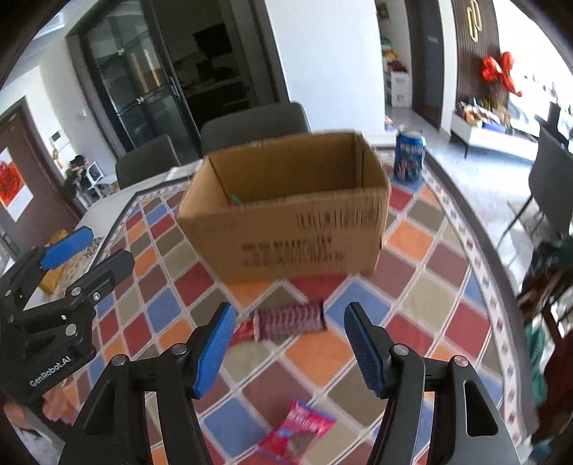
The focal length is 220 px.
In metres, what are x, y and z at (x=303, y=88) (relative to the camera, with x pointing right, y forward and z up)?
(0.079, 1.058, 0.926)

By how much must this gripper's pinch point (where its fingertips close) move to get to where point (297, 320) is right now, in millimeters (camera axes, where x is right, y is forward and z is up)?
(9, 139, -58)

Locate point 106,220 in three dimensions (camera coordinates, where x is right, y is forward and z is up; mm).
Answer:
(-681, 608, 96)

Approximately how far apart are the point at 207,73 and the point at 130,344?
3.37 metres

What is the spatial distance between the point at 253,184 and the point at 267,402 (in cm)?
31.8

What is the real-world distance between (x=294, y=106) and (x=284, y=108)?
0.101 ft

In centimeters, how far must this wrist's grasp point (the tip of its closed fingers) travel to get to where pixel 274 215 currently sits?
10.5

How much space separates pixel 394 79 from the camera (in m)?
2.25

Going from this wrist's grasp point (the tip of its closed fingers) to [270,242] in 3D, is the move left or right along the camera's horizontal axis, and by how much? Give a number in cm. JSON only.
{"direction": "left", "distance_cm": 2.2}

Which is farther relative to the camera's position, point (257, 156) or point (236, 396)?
point (257, 156)

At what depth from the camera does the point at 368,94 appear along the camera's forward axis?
1.04 metres

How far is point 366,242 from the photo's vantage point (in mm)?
239

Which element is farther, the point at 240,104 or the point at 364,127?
the point at 240,104

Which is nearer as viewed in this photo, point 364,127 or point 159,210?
point 159,210

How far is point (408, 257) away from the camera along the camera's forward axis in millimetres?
299

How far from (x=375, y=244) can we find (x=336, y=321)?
0.11 m

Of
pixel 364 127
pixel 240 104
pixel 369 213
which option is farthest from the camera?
pixel 240 104

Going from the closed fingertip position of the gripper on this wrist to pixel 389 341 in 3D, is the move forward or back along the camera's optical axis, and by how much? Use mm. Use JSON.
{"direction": "back", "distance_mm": 50}

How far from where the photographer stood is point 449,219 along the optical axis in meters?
0.32

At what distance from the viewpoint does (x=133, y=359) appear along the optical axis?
0.27 meters

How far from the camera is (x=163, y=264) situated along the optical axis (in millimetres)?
392

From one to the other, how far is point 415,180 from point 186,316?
0.50 meters

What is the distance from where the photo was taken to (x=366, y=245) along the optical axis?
0.798ft

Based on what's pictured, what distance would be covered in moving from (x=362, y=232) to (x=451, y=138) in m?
2.55

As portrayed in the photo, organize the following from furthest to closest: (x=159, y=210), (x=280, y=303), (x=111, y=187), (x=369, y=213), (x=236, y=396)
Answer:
(x=111, y=187), (x=159, y=210), (x=280, y=303), (x=236, y=396), (x=369, y=213)

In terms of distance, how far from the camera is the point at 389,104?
8.780 ft

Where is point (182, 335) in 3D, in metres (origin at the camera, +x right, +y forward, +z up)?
(-0.163, 0.289, -0.136)
